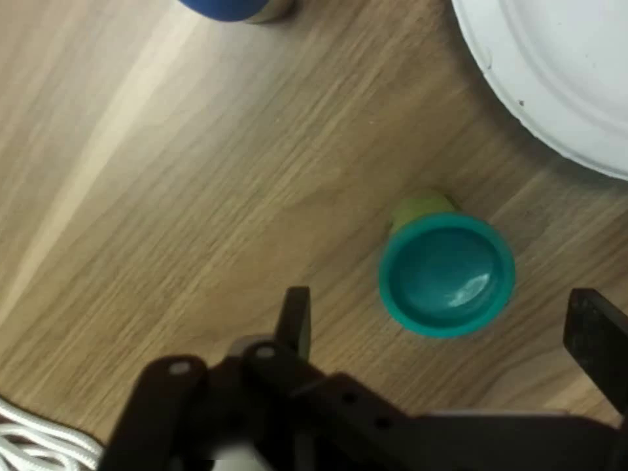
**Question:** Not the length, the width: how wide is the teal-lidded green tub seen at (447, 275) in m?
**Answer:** About 0.052 m, judging by the image.

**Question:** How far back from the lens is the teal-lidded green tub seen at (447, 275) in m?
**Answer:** Close to 0.183 m.

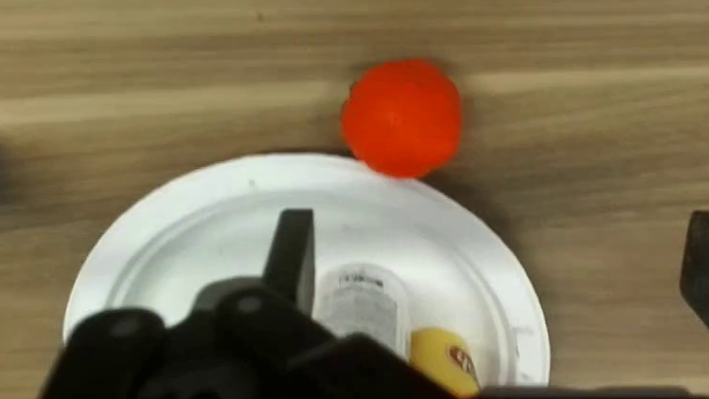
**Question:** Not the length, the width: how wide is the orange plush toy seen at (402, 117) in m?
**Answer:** About 0.045 m, judging by the image.

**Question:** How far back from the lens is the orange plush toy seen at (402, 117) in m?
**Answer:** Close to 0.244 m.

